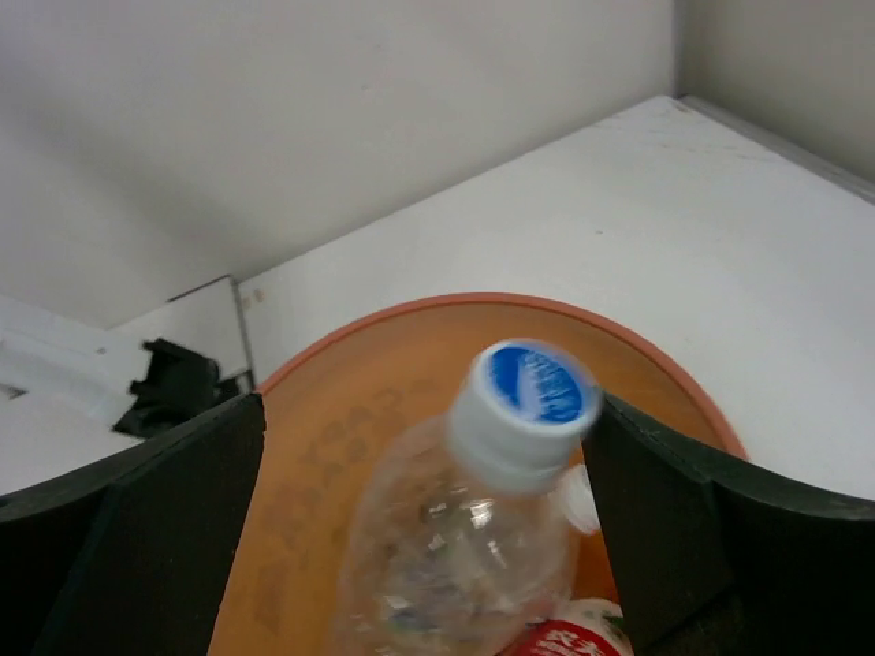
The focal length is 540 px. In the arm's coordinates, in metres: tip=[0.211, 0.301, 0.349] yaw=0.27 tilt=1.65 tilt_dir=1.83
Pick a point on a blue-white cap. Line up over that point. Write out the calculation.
Blue-white cap: at (527, 397)
Going straight down, the gripper lands at: (499, 592)
Gap right in the picture ≈ 0.029 m
Gap up in the picture ≈ -0.015 m (measured in the arm's xy plane; from this camera angle, the point appears above the landing spot)
Picture right, in the arm's axes = (cos(yaw), sin(yaw)) = (cos(0.27), sin(0.27)) = (0.964, 0.267)
Picture up, in the arm's axes = (-sin(yaw), cos(yaw)) = (-0.267, 0.964)
Move = gap right × picture right + gap up × picture up = 0.029 × (0.964, 0.267) + (-0.015) × (-0.267, 0.964) = (0.032, -0.007) m
New position = tip + move = (0.211, 0.301) + (0.032, -0.007) = (0.243, 0.294) m
Length of the move = √(0.032² + (-0.007)²) = 0.033 m
Lined up before the move (within 0.02 m)? 0.033 ≥ 0.02, so no
